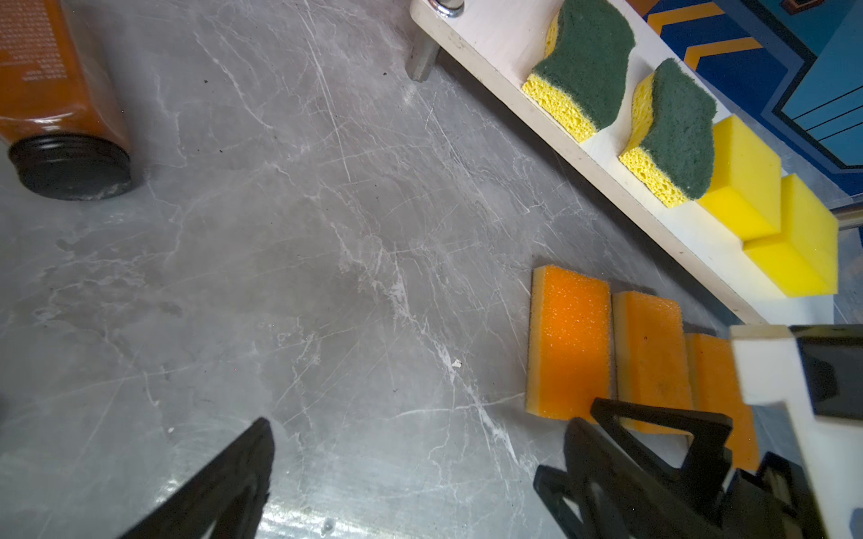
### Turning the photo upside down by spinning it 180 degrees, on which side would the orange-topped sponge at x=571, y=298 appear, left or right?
left

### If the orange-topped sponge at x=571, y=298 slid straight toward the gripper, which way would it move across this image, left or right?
left

